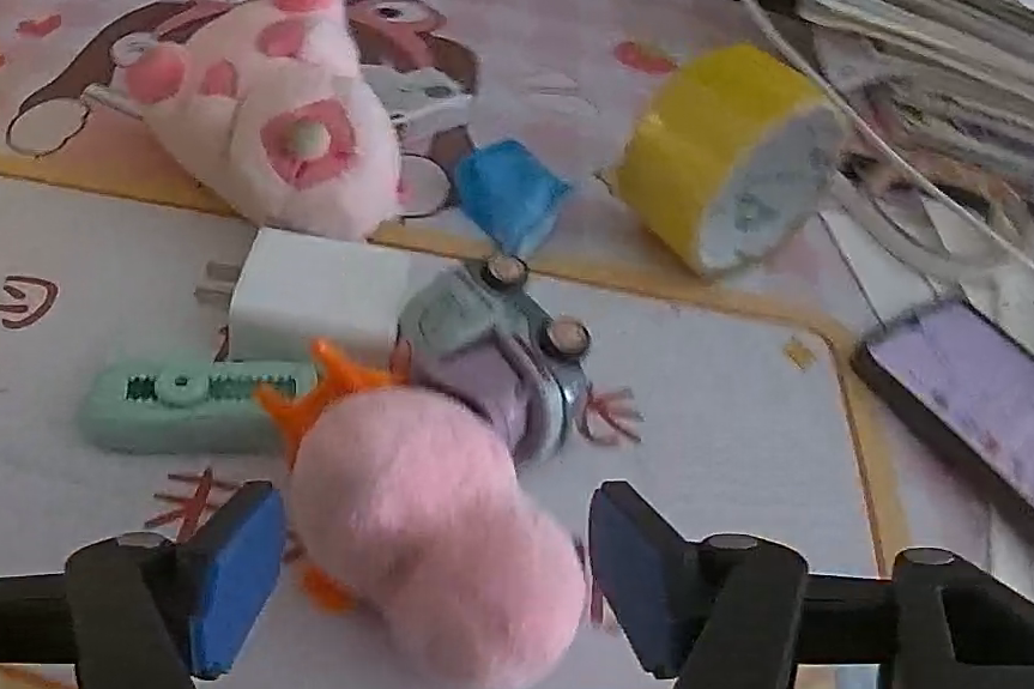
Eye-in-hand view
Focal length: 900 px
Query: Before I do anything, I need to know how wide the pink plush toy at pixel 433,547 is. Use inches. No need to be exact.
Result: Around 2 in across.
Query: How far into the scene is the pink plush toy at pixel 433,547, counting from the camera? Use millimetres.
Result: 185 mm or so.
